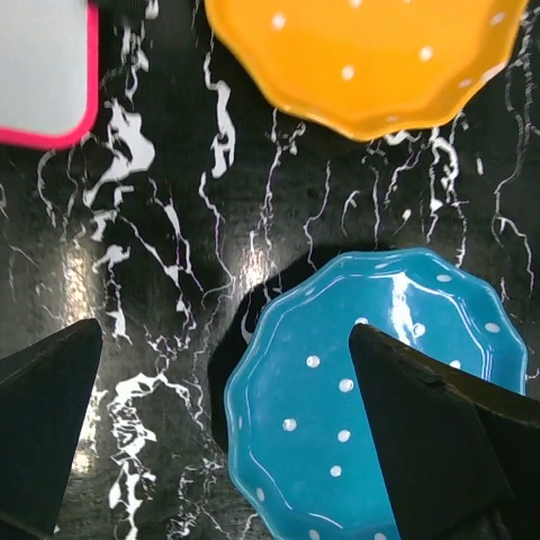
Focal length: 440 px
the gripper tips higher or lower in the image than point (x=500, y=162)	Lower
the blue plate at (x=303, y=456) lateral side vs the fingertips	Right
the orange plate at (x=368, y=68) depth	25.1 centimetres
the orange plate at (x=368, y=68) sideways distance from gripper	Right by 8.0 centimetres
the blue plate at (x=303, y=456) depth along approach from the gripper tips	0.7 centimetres
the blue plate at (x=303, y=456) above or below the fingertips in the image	Below
